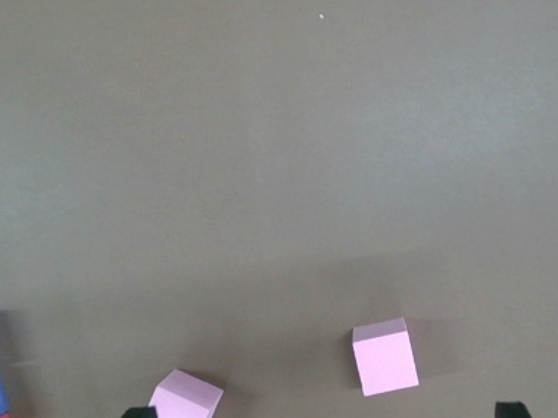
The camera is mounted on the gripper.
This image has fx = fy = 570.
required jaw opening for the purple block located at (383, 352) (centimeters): 5.9
